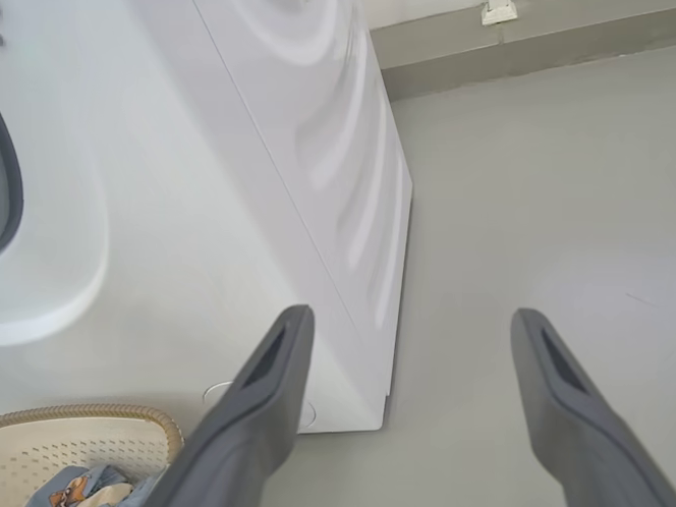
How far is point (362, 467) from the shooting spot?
0.486 metres

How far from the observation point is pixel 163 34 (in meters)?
0.245

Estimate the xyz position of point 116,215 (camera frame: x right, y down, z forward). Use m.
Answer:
(-0.136, -0.024, 0.325)

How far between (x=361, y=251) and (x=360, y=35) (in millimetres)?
253

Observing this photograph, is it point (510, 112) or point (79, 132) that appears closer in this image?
point (79, 132)

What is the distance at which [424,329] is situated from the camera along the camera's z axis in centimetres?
57.4

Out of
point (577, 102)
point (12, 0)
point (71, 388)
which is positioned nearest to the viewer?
point (12, 0)

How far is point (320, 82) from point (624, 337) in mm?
380

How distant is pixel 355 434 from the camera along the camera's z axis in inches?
20.21

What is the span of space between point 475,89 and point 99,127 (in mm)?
798

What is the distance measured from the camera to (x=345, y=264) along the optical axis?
439 millimetres

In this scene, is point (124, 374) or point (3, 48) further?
point (124, 374)

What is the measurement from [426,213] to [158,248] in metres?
0.453

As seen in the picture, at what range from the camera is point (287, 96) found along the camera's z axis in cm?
36.0

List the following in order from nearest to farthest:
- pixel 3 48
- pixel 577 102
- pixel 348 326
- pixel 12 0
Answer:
1. pixel 12 0
2. pixel 3 48
3. pixel 348 326
4. pixel 577 102

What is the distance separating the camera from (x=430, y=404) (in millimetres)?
505

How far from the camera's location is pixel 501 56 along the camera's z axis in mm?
891

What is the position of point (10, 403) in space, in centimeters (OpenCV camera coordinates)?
(-34.0, 15.7, 56.0)

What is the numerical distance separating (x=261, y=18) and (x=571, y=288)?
0.422 m

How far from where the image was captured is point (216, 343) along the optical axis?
1.357ft

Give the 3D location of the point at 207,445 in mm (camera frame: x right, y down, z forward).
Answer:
(-18, 26, 72)

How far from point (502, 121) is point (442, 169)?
0.151 metres

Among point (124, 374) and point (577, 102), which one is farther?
point (577, 102)
